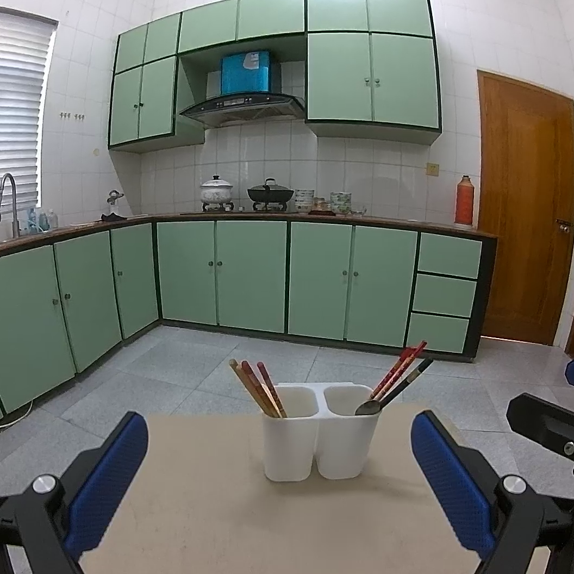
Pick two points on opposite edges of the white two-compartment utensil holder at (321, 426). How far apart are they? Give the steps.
Real size ≈ 14.1 cm
Edge pixels: (263, 433), (374, 430)
Size in pixels = √((374 − 263)² + (433 − 430)²) = 111 px
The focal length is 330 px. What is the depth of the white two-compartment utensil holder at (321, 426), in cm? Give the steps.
Depth = focal length × real size / size in pixels = 330 × 14.1 / 111 = 41.9 cm
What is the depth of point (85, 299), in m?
1.563
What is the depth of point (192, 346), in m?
2.046
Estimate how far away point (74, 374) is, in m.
1.517
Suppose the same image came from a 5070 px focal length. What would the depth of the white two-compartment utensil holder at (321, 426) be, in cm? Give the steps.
Depth = focal length × real size / size in pixels = 5070 × 14.1 / 111 = 644.0 cm
